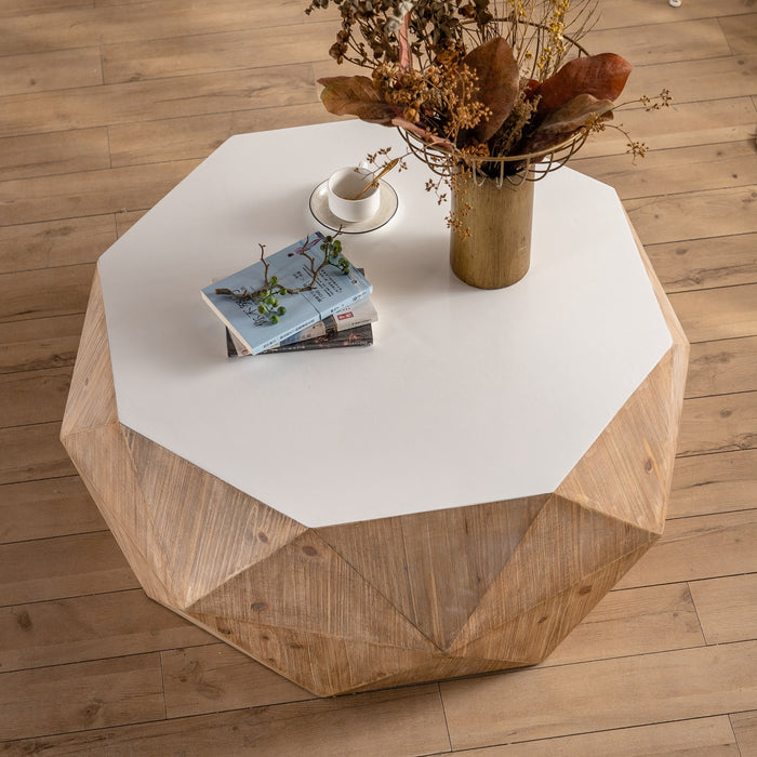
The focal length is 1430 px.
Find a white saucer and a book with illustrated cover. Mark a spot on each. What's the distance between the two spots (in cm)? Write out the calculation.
White saucer: at (355, 225), depth: about 230.3 cm
Book with illustrated cover: at (294, 303), depth: about 214.1 cm
Offset in the image plane: about 16.0 cm
Depth offset = 230.3 - 214.1 = 16.2 cm
Straight-line distance = sqrt(offset in the image plane^2 + depth offset^2) = sqrt(16.0^2 + 16.2^2) = 22.8 cm
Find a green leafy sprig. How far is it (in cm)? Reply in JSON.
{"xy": [278, 289], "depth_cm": 215.2}
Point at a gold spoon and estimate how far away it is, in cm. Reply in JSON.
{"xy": [376, 178], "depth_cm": 207.2}
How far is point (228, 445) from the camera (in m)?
2.073
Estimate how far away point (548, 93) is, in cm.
196.0
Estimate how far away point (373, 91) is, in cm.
191.8
